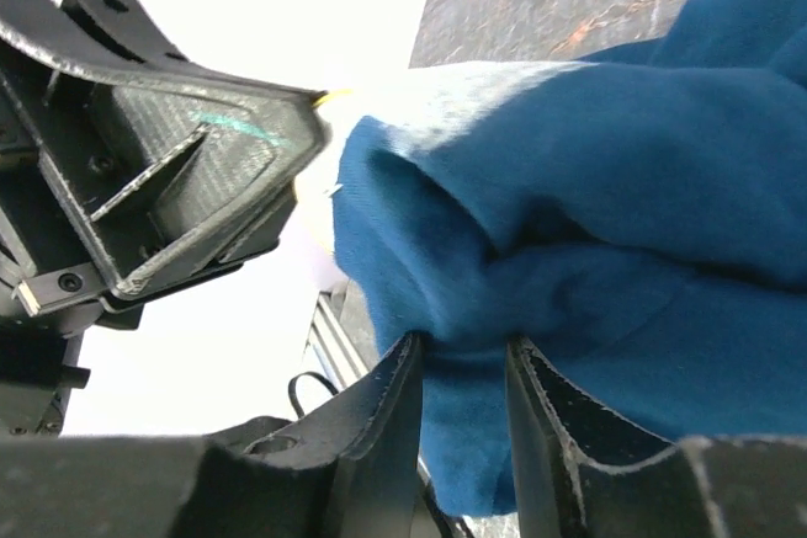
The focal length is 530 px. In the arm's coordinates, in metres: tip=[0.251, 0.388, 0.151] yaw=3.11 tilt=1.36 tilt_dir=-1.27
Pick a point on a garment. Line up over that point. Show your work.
Garment: at (662, 203)
Going straight down, the gripper lands at: (463, 342)
Error right in the picture ≈ 0.051 m
Error up in the picture ≈ 0.030 m
Picture right, in the arm's axes = (cos(yaw), sin(yaw)) = (cos(3.11), sin(3.11)) = (-1.000, 0.032)
Picture up, in the arm's axes = (-sin(yaw), cos(yaw)) = (-0.032, -1.000)
Move = error right × picture right + error up × picture up = 0.051 × (-1.000, 0.032) + 0.030 × (-0.032, -1.000) = (-0.052, -0.028) m
New position = tip + move = (0.251, 0.388) + (-0.052, -0.028) = (0.199, 0.360) m
Length of the move = √((-0.052)² + (-0.028)²) = 0.059 m
Lined up already (within 0.02 m)? 0.059 ≥ 0.02, so no
